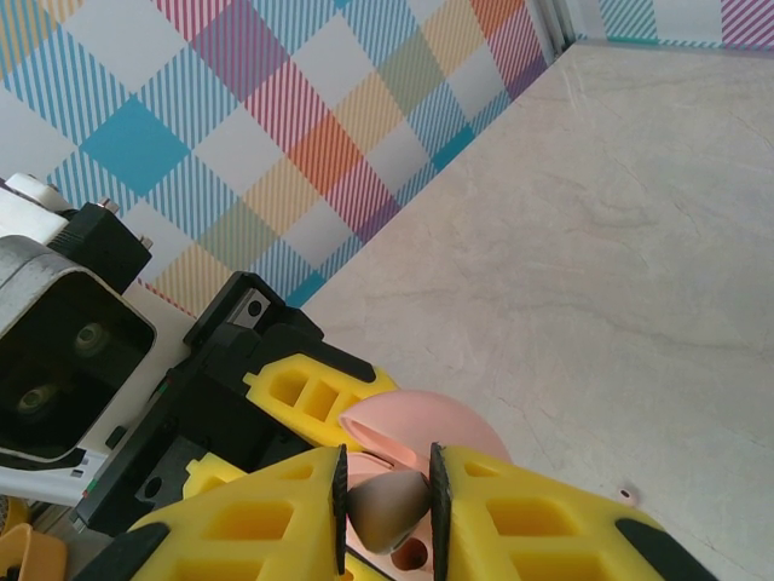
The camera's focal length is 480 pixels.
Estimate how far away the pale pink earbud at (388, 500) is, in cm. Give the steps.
Physical size ~ 1.2 cm
Endpoints: (375, 476), (408, 536)
Size in pixels = sqrt((408 - 375)**2 + (536 - 476)**2) = 68 px
Depth = focal length * physical size / size in pixels = 480 * 1.2 / 68 = 8.5 cm
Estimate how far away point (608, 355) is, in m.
0.426
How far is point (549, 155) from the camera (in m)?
0.614
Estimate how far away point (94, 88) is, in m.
0.522
